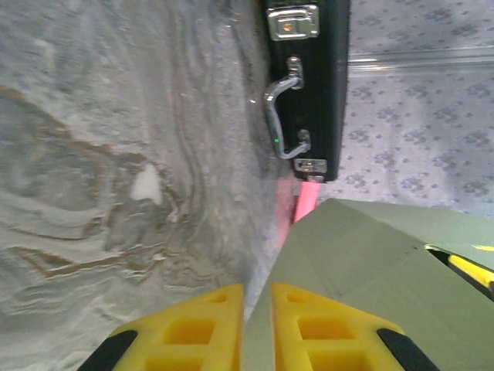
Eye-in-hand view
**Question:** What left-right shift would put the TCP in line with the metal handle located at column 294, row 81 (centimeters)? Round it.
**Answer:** 4 centimeters to the right.

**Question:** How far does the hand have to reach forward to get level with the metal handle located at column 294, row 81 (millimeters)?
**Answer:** 227 millimeters forward.

